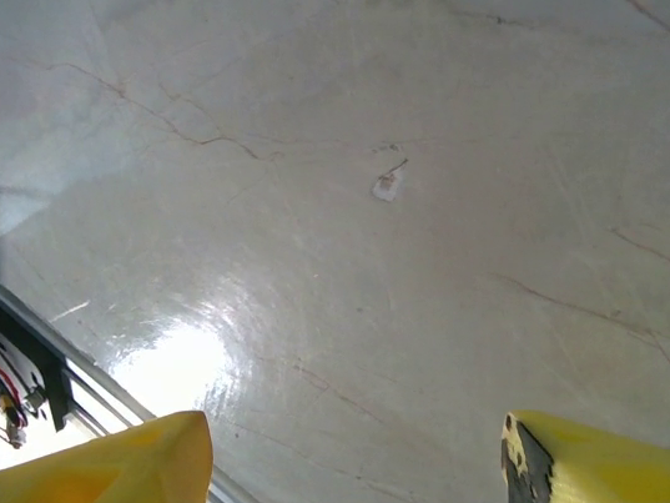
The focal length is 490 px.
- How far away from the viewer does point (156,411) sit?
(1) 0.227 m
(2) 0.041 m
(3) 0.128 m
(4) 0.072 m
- (1) 0.227 m
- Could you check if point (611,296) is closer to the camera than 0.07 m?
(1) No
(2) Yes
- (1) No
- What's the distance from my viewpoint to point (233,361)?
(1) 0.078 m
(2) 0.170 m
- (2) 0.170 m
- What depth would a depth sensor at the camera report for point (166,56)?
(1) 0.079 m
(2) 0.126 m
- (2) 0.126 m
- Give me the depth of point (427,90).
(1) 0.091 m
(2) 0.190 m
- (1) 0.091 m
